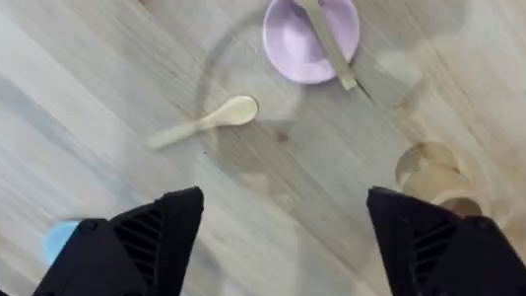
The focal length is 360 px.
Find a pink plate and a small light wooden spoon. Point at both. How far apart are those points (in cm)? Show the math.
Pink plate: at (295, 50), depth ~ 30.6 cm
Small light wooden spoon: at (235, 112), depth ~ 33.0 cm
Offset across the image ~ 7.2 cm
Depth offset = 33.0 - 30.6 = 2.4 cm
Straight-line distance = sqrt(offset across the image**2 + depth offset**2) = sqrt(7.2**2 + 2.4**2) = 7.6 cm
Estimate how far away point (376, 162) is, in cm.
34.8
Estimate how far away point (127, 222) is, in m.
0.171
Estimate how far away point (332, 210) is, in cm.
36.9
